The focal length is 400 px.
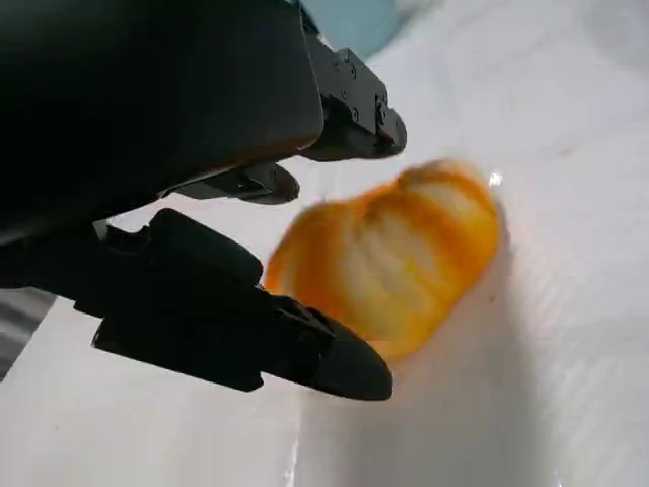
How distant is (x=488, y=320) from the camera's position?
0.16m

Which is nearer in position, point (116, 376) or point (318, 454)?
point (318, 454)

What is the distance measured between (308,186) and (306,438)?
0.19m

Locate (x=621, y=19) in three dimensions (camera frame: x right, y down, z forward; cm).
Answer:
(16.0, -12.4, 21.7)

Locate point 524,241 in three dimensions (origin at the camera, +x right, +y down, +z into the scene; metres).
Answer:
(0.082, -0.001, 0.167)

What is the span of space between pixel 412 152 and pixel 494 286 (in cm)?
12.1

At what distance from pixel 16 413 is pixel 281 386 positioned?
361 mm

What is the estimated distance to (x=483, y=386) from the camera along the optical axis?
142 mm

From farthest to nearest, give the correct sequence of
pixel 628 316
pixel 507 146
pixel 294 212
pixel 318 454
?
pixel 294 212
pixel 507 146
pixel 318 454
pixel 628 316

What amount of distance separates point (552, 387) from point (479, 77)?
211 millimetres

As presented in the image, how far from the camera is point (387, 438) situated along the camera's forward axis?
15.1 centimetres

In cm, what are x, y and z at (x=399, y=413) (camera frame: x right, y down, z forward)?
(2.7, 6.6, 15.4)

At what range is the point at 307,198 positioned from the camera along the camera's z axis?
30.5cm

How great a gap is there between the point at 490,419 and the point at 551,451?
20 mm

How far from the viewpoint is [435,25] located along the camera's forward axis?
0.36m

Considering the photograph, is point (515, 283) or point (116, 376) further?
point (116, 376)

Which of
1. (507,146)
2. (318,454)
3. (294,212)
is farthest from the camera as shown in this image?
(294,212)

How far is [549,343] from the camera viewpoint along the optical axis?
137 millimetres

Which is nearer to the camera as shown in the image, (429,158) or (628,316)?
(628,316)

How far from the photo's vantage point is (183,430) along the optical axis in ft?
0.74

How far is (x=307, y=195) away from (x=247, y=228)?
6.3 cm

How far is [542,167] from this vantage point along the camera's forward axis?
0.19 metres

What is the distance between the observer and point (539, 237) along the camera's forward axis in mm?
164
